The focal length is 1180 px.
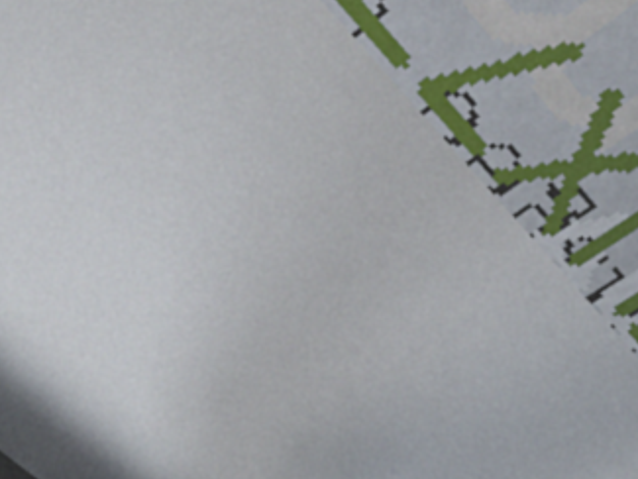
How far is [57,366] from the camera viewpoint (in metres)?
0.10

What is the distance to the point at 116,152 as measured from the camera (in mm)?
89

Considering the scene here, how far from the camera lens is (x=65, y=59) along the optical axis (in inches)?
3.35

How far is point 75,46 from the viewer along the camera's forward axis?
0.09m

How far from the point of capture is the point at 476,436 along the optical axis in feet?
0.34

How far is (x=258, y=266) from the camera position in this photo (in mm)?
95

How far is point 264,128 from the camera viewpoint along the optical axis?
0.09m

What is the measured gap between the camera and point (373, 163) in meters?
0.09

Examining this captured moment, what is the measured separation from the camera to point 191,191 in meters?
0.09
